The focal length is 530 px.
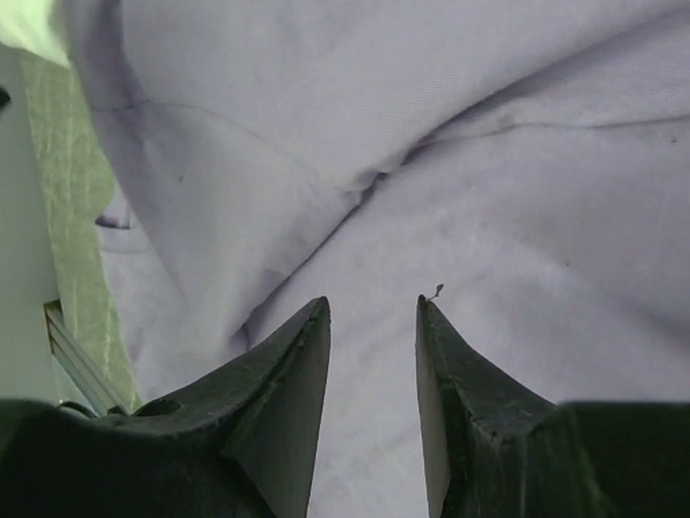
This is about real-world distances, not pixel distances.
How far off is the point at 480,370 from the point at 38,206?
0.64m

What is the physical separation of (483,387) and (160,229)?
324 mm

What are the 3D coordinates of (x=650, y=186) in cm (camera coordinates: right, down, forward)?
(8.2, -2.0, 13.6)

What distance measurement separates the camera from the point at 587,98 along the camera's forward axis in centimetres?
13.8

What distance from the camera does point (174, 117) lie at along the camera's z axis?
314mm

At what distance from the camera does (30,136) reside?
0.57m

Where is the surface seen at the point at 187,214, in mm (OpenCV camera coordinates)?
(-97, -27, 338)

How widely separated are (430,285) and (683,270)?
0.09 metres

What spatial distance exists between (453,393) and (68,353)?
2.194 feet

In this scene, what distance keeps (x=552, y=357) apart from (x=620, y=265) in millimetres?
41

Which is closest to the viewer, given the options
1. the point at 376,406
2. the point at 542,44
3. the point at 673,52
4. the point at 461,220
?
the point at 673,52

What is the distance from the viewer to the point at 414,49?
0.579 feet

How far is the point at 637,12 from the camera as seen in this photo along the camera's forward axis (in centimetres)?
12.4

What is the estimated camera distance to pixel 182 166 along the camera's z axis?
1.062ft

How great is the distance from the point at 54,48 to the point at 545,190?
349mm

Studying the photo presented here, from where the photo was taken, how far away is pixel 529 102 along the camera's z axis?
0.492 ft

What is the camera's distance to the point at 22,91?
52.8cm

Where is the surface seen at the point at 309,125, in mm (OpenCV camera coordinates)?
(-15, -56, 224)

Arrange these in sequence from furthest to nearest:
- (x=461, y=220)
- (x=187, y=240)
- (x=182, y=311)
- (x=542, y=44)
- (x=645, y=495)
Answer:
(x=182, y=311)
(x=187, y=240)
(x=461, y=220)
(x=542, y=44)
(x=645, y=495)

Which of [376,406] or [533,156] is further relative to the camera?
[376,406]

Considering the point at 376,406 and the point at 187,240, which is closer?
the point at 376,406

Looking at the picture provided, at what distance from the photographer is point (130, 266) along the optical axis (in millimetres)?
416
